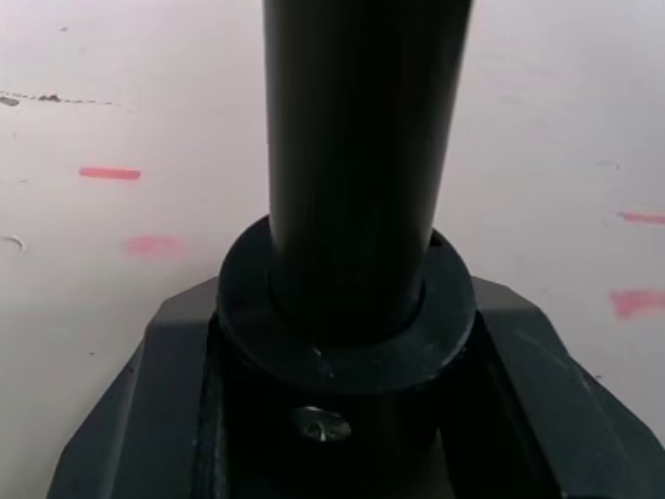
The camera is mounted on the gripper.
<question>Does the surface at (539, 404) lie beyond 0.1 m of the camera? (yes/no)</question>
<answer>No</answer>
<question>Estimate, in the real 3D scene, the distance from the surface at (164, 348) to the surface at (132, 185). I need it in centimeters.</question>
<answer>6.1 cm</answer>
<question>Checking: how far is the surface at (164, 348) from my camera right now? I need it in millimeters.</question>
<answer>72 mm</answer>
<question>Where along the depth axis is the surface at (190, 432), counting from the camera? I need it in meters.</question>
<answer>0.062 m</answer>
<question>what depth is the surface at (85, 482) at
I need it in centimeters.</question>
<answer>6.0 cm</answer>
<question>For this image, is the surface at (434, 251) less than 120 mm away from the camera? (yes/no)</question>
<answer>Yes</answer>
